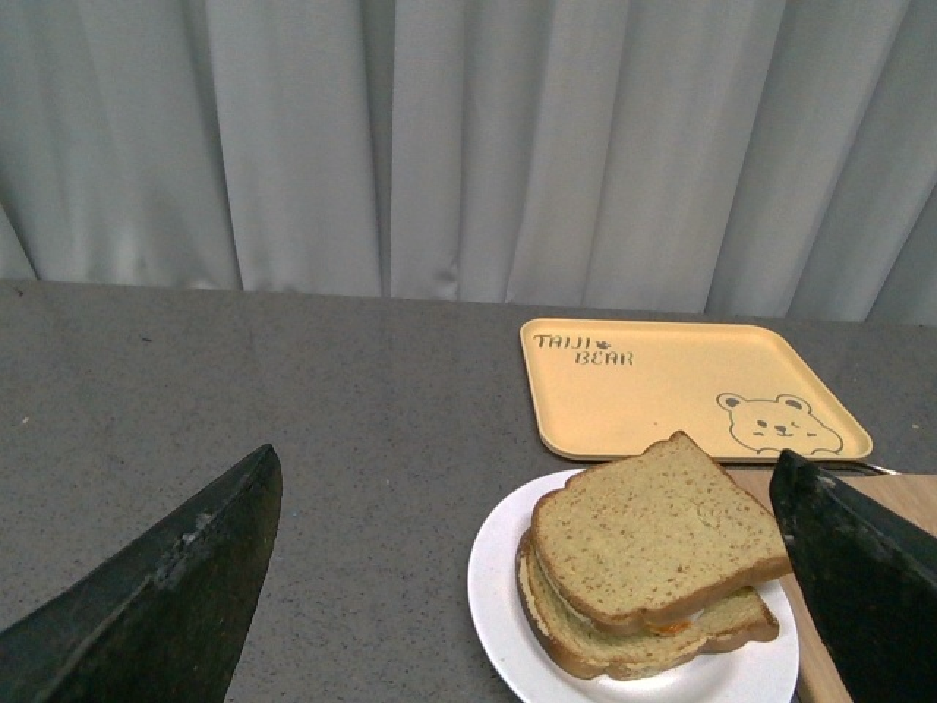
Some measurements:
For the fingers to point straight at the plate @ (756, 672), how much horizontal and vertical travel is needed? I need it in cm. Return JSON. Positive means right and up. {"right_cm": 15.4, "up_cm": -25.2}
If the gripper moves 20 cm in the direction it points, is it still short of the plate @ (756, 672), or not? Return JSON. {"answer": false}
